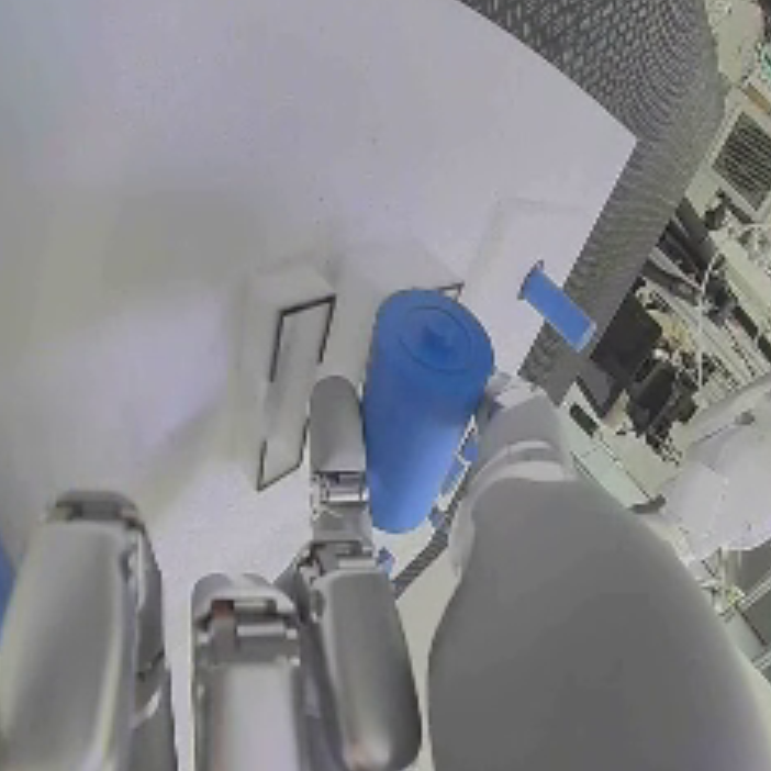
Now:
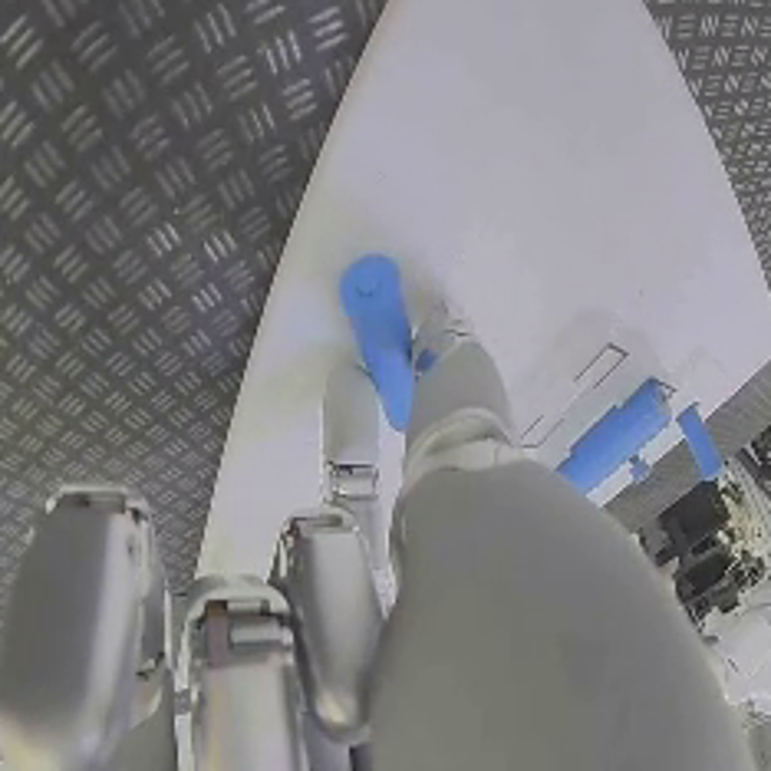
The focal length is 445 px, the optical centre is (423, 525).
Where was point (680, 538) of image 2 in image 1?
[619, 371]
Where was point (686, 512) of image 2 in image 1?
[616, 344]
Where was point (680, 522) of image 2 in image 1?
[615, 355]
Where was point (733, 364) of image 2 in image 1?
[573, 194]
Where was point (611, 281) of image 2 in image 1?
[255, 229]
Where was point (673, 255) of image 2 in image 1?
[353, 121]
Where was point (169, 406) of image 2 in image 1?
out of view
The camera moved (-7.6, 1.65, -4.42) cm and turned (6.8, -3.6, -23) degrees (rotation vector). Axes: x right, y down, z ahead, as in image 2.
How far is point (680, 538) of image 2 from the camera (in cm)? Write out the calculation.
In image 1: (619, 371)
Lens distortion: too large to triangulate
Estimated depth ≈ 156.8 cm
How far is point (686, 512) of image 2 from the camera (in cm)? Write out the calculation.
In image 1: (616, 344)
Lens distortion: too large to triangulate
Estimated depth ≈ 154.9 cm
